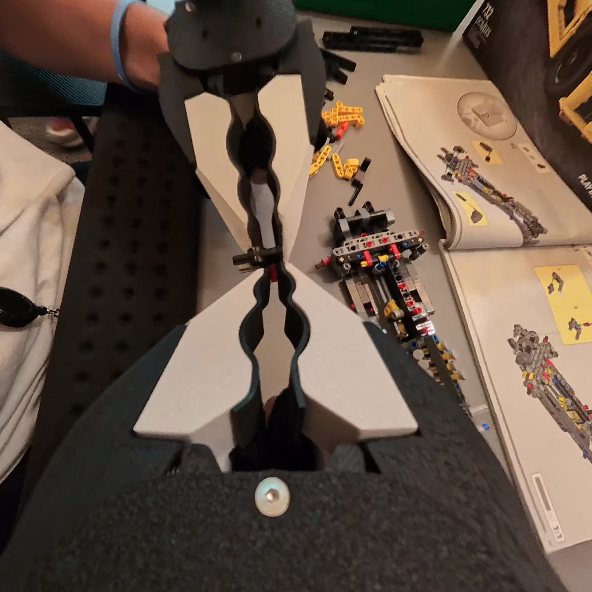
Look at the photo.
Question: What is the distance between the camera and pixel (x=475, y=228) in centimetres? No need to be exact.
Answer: 30 cm.

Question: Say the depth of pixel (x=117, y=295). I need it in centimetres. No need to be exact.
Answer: 22 cm.

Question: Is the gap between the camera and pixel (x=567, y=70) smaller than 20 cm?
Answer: No.

